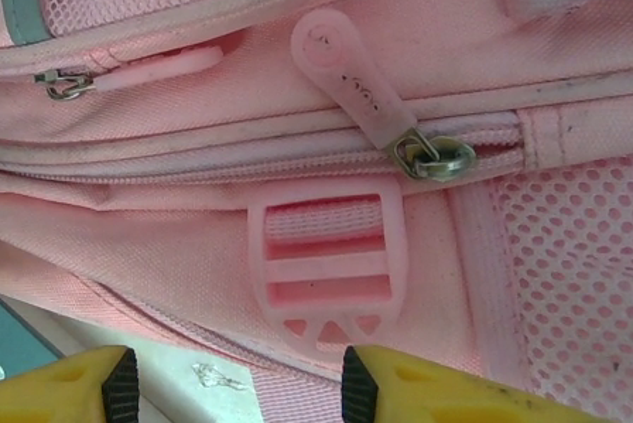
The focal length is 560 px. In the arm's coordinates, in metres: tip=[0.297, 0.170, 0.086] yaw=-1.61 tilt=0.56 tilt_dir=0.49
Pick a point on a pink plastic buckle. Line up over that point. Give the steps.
Pink plastic buckle: at (322, 268)
Where the gripper would land: (283, 324)
Gap right in the image ~ 0.009 m
Gap up in the image ~ 0.013 m
Image right, in the arm's axes = (cos(yaw), sin(yaw)) = (cos(-1.61), sin(-1.61)) = (-0.039, -0.999)
Image up, in the arm's axes = (-sin(yaw), cos(yaw)) = (0.999, -0.039)
Move = gap right * image right + gap up * image up = 0.009 * (-0.039, -0.999) + 0.013 * (0.999, -0.039) = (0.013, -0.009) m
Target = tip + move = (0.297, 0.170) + (0.013, -0.009) = (0.310, 0.161) m
Distance to move = sqrt(0.013**2 + (-0.009)**2) = 0.016 m
Already lined up (within 0.02 m)? 0.016 < 0.02, so yes
